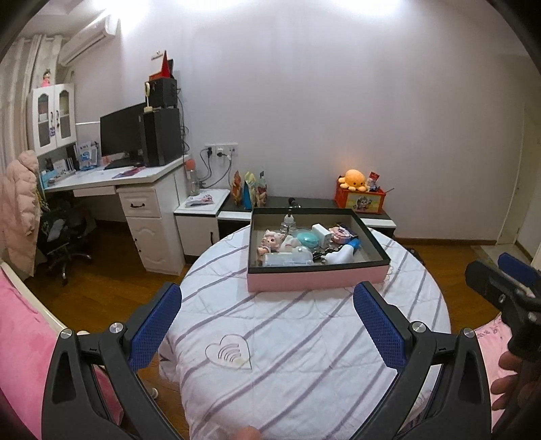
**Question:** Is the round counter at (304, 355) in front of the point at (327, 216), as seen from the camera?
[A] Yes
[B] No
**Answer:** [A]

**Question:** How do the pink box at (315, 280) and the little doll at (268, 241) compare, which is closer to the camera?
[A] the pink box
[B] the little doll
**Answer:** [A]

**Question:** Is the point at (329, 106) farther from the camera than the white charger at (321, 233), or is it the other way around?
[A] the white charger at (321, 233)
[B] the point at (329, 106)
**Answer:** [B]

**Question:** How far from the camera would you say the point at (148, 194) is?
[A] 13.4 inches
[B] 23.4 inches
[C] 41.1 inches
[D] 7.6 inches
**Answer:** [C]

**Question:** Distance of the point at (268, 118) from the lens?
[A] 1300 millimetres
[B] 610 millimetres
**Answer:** [A]

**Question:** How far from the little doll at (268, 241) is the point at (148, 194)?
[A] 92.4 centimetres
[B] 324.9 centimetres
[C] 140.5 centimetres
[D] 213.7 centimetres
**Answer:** [A]

